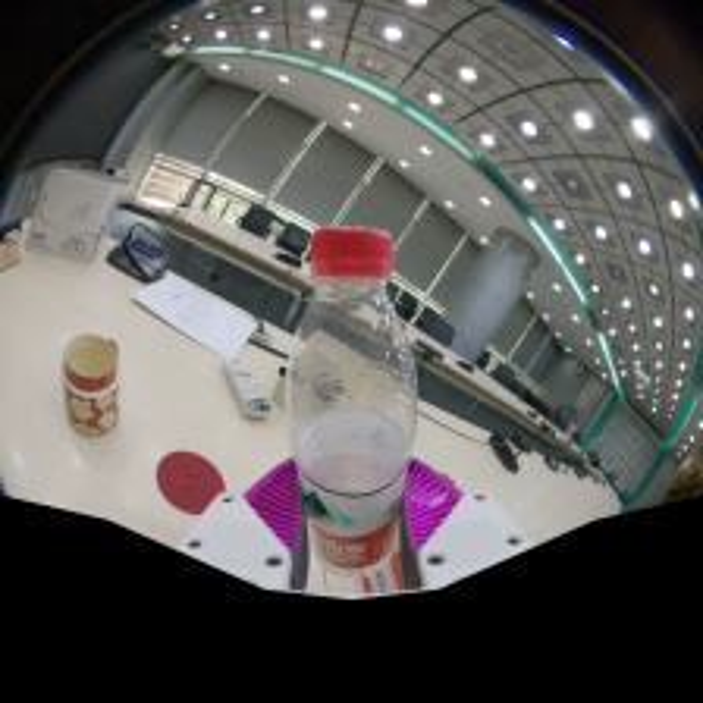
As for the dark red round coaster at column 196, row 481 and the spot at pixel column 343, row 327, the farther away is the dark red round coaster at column 196, row 481.
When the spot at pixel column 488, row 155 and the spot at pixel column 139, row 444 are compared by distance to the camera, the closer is the spot at pixel column 139, row 444.
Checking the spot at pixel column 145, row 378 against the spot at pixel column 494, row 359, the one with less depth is the spot at pixel column 145, row 378.
